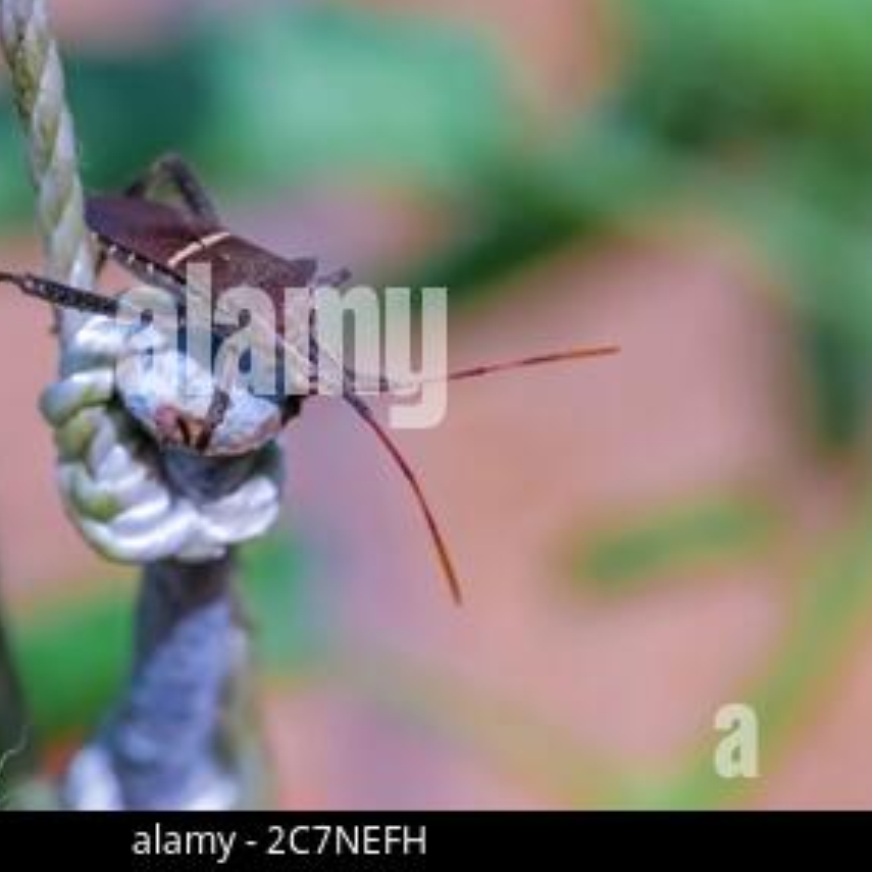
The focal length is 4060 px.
Q1. I need the actual distance from the insect on rope at (240, 267) to the knot in rope at (145, 451), not the on-screen one.
A1. ~0.6 inches

Q2. I'm curious how wide the knot in rope at (145, 451) is.
A2. I'd put it at 0.6 inches.

Q3. Give an estimate of the overall length of the insect on rope at (240, 267).
A3. Around 1.2 inches long.

